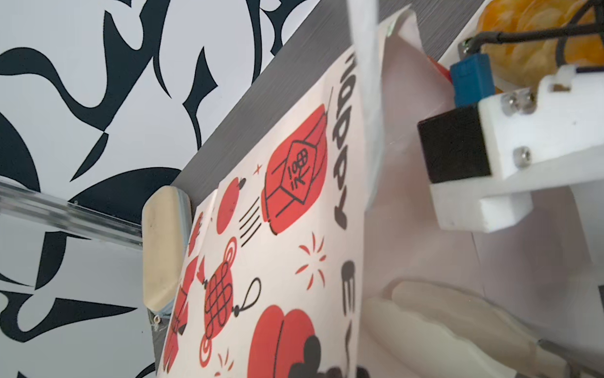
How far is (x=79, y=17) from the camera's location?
48.0 cm

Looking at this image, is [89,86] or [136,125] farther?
[136,125]

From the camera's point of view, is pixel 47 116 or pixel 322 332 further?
pixel 47 116

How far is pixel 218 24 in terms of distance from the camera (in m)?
0.535

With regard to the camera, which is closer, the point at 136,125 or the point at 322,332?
the point at 322,332

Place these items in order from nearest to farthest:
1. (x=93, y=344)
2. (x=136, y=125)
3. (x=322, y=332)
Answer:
(x=322, y=332)
(x=93, y=344)
(x=136, y=125)

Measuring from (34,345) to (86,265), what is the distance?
5.83 inches

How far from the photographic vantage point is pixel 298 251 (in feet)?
0.441

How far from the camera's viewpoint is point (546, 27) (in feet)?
0.708

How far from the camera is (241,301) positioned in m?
0.166

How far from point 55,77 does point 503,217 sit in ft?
1.941

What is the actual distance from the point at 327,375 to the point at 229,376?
79mm

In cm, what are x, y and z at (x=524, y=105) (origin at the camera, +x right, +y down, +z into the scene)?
(7.3, -2.6, 10.0)

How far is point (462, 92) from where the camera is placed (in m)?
0.117

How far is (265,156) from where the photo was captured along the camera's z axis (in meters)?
0.200

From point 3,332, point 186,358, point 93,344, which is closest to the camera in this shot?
point 186,358

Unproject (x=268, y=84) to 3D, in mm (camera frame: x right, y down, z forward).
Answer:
(-48, -152, 531)

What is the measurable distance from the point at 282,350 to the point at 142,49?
1.710ft

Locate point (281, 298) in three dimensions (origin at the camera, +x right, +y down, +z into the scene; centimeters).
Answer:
(-0.7, 4.1, 13.3)

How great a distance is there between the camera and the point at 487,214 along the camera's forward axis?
0.109m

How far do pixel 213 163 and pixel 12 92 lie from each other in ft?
0.869

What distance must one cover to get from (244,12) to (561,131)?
20.82 inches

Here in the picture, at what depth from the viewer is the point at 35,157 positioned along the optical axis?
55.8 centimetres
